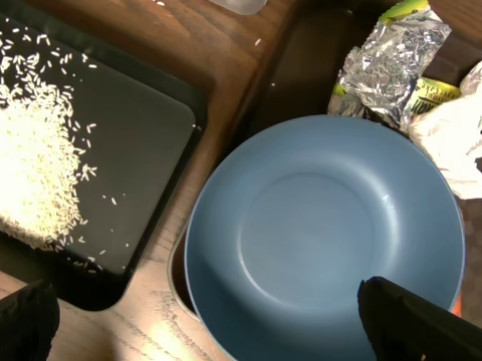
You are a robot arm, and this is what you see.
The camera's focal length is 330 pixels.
From the camera's view, compared with the white tissue, is the round dark blue plate located at column 325, row 212 right or left?
=> left
Image question: is the white tissue up or down from the round dark blue plate located at column 325, row 212?
=> up
Quick check: if the gripper pushes 30 centimetres straight ahead, do the fingertips go beyond the round dark blue plate located at column 325, row 212? True or false?
=> true
